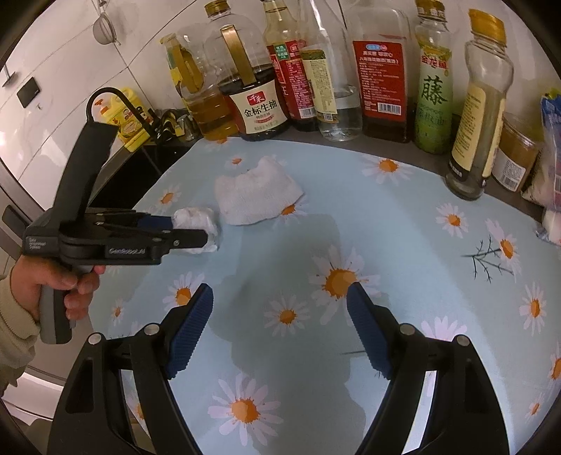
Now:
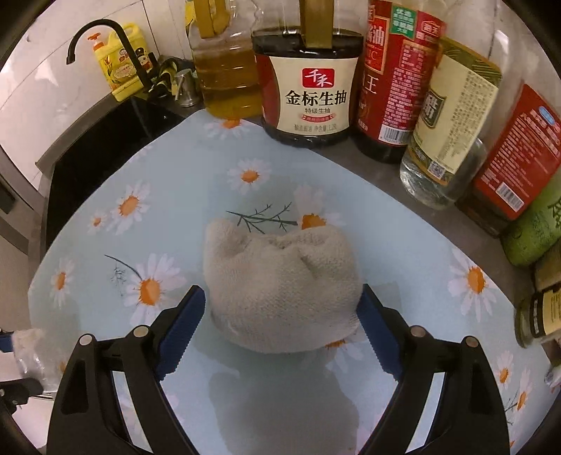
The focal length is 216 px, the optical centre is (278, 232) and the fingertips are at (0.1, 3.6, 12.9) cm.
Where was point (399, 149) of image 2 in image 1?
[315, 119]
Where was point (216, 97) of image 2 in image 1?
[208, 127]
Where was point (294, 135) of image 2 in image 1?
[257, 133]
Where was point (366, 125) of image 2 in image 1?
[293, 113]
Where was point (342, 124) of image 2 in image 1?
[281, 118]
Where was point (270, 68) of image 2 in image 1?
[231, 101]
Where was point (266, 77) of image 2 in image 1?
[232, 107]
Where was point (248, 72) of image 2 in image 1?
[222, 107]
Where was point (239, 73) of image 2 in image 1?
[218, 109]
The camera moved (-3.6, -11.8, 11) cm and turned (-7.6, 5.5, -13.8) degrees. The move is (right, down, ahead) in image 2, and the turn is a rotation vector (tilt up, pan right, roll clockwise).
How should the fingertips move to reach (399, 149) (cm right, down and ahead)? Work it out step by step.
Same point in image 1: (315, 119)
Lens distortion: too large to triangulate
Depth by eye ≈ 16.4 cm
Right of the camera ≈ 11.2 cm
Down from the camera ≈ -7.6 cm
Offset = (right, down, depth) − fingertips = (11.2, -7.6, 16.4) − (0.1, 3.6, 12.9) = (11.1, -11.2, 3.5) cm
Would closing now pinch that exact spot? no
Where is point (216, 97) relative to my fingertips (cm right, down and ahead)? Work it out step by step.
Same point in image 1: (208, 127)
Lens distortion: large, but it has little effect on this depth
Corrected for the turn = (208, 127) rotated by (7.6, -5.5, 13.8) degrees = (212, 66)
Shift in y = 66 − 97 = -31 px
Pixels from centre = 66 − 232 = -166 px
Depth = (focal length × move down − pixels from centre × move ahead) ÷ shift = (216 × (-11.8) − (-166) × 11) ÷ (-31) = (-2548.8 − (-1826)) ÷ (-31) = -722.8 ÷ (-31) = 23.3 cm
Right of the camera ≈ -8.1 cm
Down from the camera ≈ -17.7 cm
Offset = (right, down, depth) − fingertips = (-8.1, -17.7, 23.3) − (0.1, 3.6, 12.9) = (-8.2, -21.3, 10.4) cm
Would closing now pinch that exact spot? no
